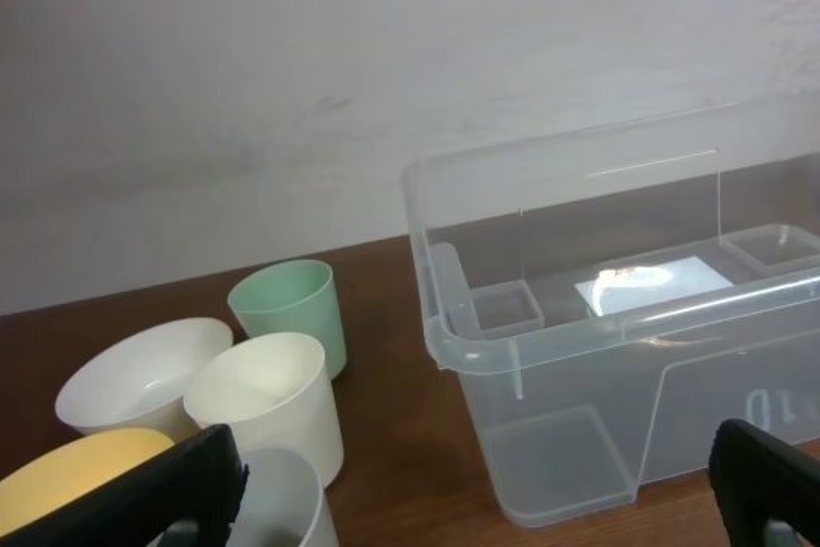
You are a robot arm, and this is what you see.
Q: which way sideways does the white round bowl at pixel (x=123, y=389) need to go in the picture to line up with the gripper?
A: Right
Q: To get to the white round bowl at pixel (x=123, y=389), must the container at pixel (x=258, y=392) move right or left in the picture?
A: Left
